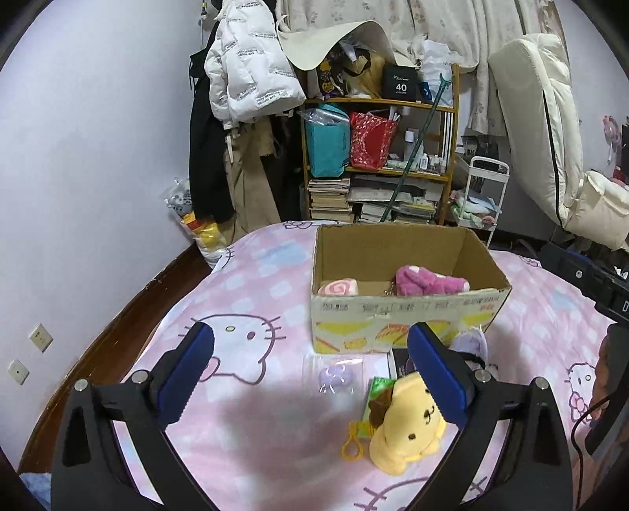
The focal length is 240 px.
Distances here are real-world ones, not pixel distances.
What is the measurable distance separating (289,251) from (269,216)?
686mm

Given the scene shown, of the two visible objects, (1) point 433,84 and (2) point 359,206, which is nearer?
(1) point 433,84

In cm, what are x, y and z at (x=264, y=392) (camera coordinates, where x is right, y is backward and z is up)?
(-5.6, -25.4, -16.3)

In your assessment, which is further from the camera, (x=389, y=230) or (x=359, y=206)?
(x=359, y=206)

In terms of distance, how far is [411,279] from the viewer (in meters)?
0.327

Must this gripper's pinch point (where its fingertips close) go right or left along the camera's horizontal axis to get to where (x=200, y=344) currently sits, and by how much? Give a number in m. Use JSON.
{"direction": "left", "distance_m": 0.047}

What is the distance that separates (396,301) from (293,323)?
0.168 metres

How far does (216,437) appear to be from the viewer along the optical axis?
0.200 m

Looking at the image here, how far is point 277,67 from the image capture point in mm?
627

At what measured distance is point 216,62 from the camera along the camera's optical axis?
24.24 inches

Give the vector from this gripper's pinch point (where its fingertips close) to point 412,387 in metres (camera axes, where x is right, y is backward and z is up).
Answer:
(0.095, -0.059, -0.088)

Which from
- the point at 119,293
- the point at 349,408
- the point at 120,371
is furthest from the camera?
the point at 119,293

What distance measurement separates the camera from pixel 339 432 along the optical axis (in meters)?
0.211

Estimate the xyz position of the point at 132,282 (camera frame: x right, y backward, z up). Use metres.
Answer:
(-0.814, -0.883, -0.121)

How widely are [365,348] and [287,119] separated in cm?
115.7

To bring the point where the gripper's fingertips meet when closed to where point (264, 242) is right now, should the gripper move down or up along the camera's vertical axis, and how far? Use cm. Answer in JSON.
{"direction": "up", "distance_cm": 6.7}

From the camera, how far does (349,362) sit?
283mm

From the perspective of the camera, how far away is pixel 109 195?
693 millimetres

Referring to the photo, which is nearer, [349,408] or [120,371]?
[349,408]

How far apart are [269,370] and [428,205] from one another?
3.532 feet

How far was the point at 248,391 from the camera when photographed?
10.02 inches

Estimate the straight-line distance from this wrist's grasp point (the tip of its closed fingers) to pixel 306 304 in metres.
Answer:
0.244

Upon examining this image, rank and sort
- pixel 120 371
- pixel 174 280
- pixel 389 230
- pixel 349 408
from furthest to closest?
pixel 174 280 > pixel 120 371 > pixel 389 230 > pixel 349 408

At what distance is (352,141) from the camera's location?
96.7 cm

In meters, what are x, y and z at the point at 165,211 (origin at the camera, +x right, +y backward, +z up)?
(-0.692, -0.991, 0.212)

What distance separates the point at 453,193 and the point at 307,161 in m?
0.689

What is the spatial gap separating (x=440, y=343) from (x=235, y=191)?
3.595 ft
